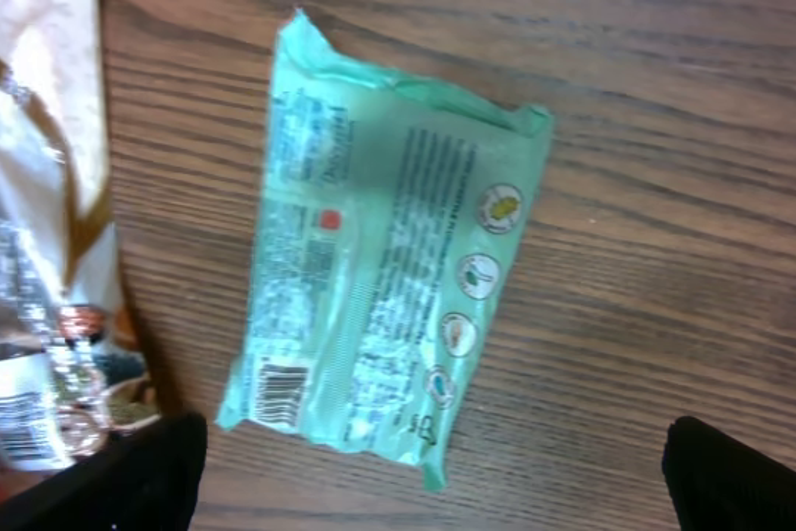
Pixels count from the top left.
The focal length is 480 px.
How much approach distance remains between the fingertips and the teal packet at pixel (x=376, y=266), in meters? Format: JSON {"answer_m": 0.057}
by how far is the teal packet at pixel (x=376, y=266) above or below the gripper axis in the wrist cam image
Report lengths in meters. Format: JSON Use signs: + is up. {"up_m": 0.011}
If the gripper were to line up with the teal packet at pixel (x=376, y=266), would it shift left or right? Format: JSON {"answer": "left"}
